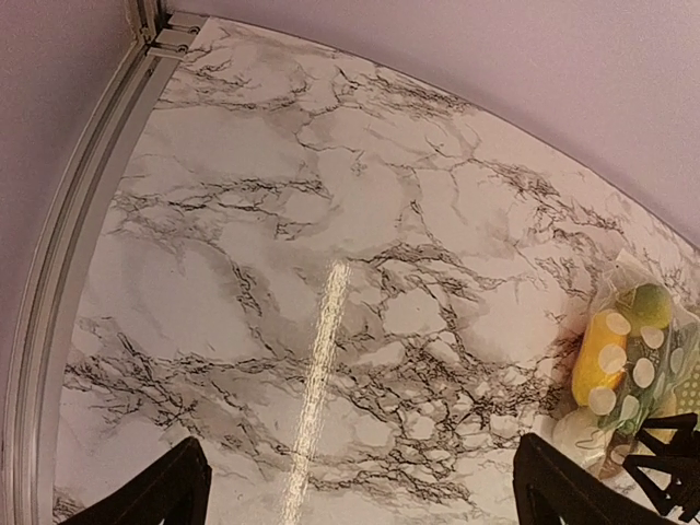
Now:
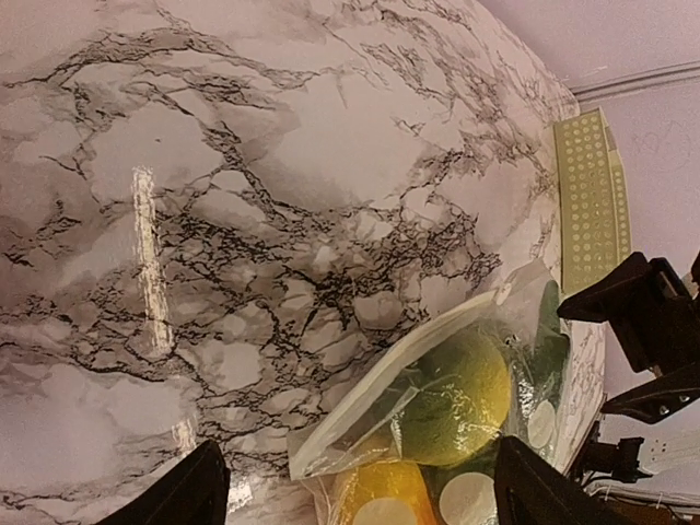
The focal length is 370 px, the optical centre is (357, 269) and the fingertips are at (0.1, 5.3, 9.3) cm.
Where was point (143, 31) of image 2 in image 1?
[418, 244]
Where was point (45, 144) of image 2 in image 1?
[364, 296]
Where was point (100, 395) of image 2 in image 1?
[354, 417]
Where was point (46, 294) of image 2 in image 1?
[348, 365]
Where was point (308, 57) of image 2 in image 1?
[502, 269]
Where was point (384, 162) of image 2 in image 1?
[532, 339]
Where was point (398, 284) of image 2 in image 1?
[520, 414]
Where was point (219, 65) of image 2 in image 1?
[453, 271]
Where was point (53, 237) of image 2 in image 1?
[359, 341]
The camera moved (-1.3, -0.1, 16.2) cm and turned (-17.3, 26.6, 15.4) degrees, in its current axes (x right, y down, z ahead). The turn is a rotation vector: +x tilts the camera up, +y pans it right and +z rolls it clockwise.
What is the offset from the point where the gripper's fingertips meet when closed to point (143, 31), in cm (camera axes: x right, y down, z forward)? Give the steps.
Same point in image 1: (418, 244)
Lens distortion: too large to triangulate
Depth ≈ 12.2 cm
Right of the camera ≈ -9.5 cm
Down from the camera ≈ -10.6 cm
Offset = (right, down, depth) - fingertips = (-9.5, -10.6, 12.2) - (0.1, 5.3, 9.3) = (-9.6, -15.9, 2.9) cm
Between the fingers? no
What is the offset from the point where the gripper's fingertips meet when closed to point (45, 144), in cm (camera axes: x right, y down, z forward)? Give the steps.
Same point in image 1: (364, 296)
Lens distortion: too large to triangulate
Depth ≈ 9.9 cm
Right of the camera ≈ -11.7 cm
Down from the camera ≈ -4.7 cm
Offset = (right, down, depth) - fingertips = (-11.7, -4.7, 9.9) - (0.1, 5.3, 9.3) = (-11.8, -10.0, 0.6) cm
Between the fingers? no
